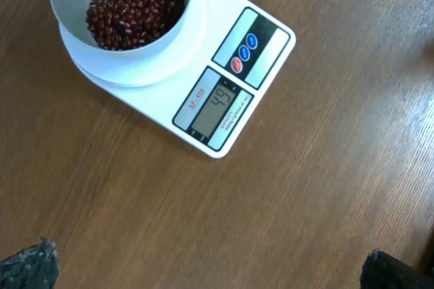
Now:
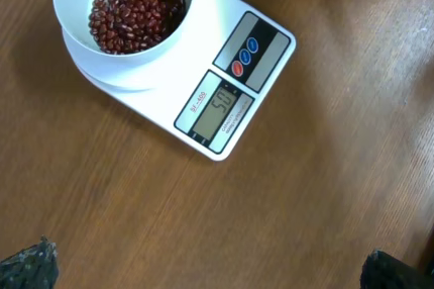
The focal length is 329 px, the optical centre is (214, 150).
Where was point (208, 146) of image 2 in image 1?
[207, 143]
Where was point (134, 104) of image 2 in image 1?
[132, 101]
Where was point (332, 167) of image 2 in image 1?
[332, 164]
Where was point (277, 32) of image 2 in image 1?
[276, 28]
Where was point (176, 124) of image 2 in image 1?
[174, 121]
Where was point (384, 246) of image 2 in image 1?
[383, 243]
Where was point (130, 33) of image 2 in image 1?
[128, 29]
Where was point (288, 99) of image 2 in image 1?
[287, 96]
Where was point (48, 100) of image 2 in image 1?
[46, 97]
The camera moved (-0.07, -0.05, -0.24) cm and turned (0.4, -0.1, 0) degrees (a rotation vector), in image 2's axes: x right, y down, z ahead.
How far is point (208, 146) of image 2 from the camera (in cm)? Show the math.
Match in image 1: (207, 143)
Lens distortion: small
With the camera's turn undone = (207, 143) rotated by (-0.4, 0.1, 0) degrees = (208, 145)
Shift in y = 145 - 146 = -1 px, too small to triangulate
Estimated depth ~ 32.3 cm
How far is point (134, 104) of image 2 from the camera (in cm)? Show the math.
Match in image 1: (132, 101)
Lens distortion: small
With the camera's turn undone = (132, 101) rotated by (-0.4, 0.1, 0) degrees = (133, 103)
Shift in x = 133 - 134 = -1 px, too small to triangulate
Estimated depth ~ 32.2 cm
